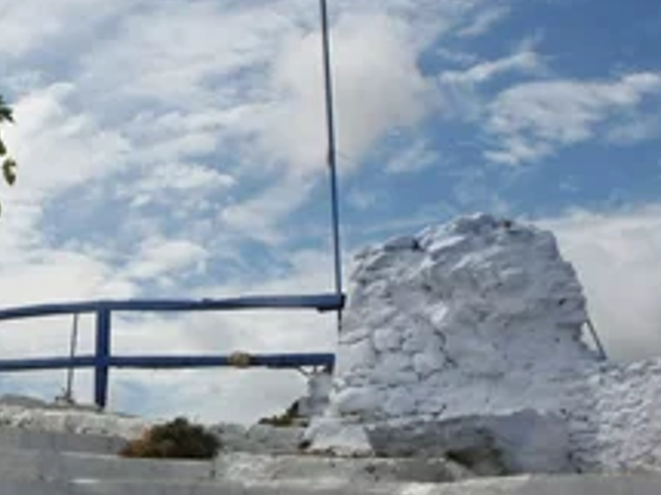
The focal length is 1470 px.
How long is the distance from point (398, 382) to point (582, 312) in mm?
1368

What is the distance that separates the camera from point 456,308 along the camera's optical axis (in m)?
10.8

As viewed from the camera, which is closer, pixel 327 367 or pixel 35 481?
pixel 35 481

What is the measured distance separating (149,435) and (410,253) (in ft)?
7.77

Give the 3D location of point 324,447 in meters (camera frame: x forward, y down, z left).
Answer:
(10.89, 1.46, 0.05)

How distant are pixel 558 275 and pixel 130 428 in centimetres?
361

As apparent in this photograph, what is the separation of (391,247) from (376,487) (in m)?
2.45

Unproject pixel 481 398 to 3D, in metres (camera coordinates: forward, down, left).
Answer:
(10.46, 1.04, -1.02)

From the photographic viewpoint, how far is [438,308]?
10.8 metres

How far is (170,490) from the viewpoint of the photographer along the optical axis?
30.4 ft

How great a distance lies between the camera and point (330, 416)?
1105 centimetres

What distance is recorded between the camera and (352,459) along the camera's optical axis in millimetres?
10245

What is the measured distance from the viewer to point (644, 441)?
31.9 ft

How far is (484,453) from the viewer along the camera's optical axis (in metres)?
10.4

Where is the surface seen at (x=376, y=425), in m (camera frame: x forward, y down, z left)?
(10.63, 1.27, -0.32)

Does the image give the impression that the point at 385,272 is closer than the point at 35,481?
No

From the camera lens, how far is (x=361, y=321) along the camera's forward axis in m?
11.2

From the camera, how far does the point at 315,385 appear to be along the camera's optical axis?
39.6 feet

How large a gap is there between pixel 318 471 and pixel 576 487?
7.01ft

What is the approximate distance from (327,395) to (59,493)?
3.63 meters
